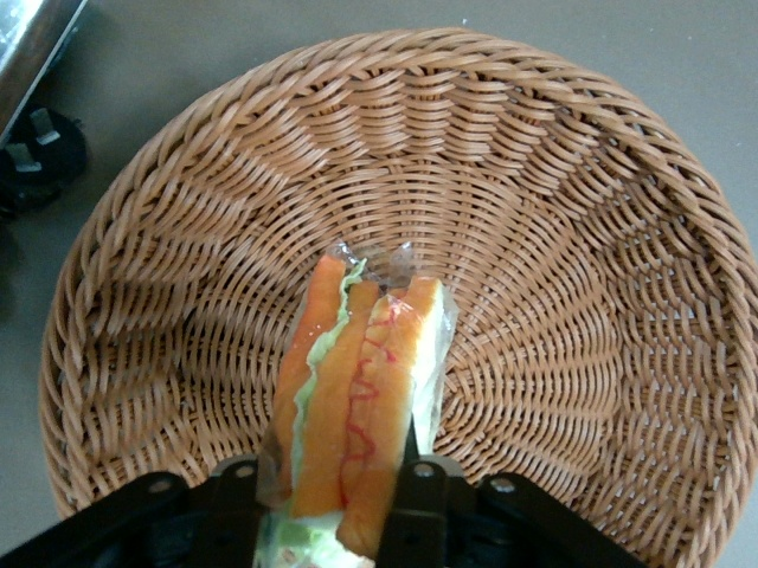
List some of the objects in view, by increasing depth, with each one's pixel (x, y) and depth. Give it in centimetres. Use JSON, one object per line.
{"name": "shiny metal object", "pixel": [23, 160], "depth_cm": 17.9}
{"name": "shiny metal object", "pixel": [40, 118], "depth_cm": 18.5}
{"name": "black plastic part", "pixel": [62, 160], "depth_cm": 19.1}
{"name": "round wicker basket", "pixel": [604, 284], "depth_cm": 22.5}

